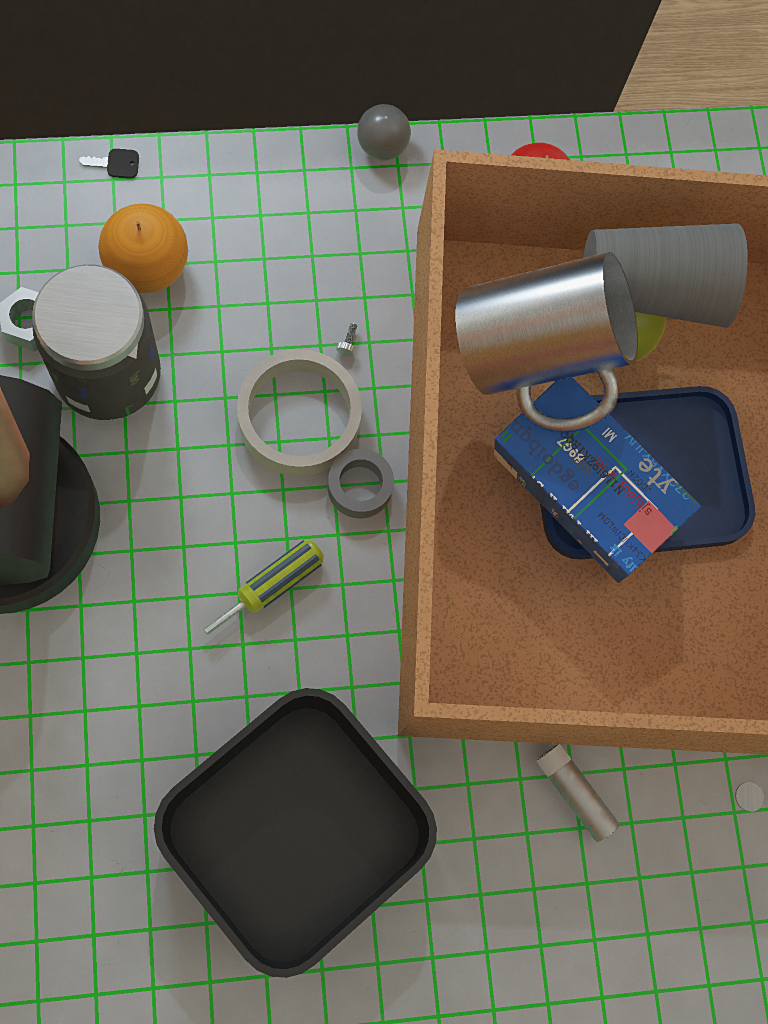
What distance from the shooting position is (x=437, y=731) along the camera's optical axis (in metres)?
0.894

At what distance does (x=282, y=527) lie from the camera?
96.7 cm

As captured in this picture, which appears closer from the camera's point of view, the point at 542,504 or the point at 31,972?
the point at 31,972

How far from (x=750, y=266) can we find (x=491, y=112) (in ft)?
2.432

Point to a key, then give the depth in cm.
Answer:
[116, 163], 103.3 cm

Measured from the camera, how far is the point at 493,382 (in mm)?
883

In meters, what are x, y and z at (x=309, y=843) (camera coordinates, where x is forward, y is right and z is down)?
(0.905, -0.052, 0.230)

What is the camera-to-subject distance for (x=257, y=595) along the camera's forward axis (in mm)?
930

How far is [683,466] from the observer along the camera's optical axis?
3.272 feet

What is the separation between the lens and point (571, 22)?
1.531 meters

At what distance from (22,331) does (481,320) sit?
1.147ft

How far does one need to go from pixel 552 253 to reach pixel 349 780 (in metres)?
0.443

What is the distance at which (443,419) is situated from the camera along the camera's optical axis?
0.996 metres

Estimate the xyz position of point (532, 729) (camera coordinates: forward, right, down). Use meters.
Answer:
(0.859, 0.098, 0.143)

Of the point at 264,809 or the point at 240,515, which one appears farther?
the point at 240,515

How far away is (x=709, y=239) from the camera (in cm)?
89.6

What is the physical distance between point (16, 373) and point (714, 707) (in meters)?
0.574

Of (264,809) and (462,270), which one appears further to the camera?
(462,270)
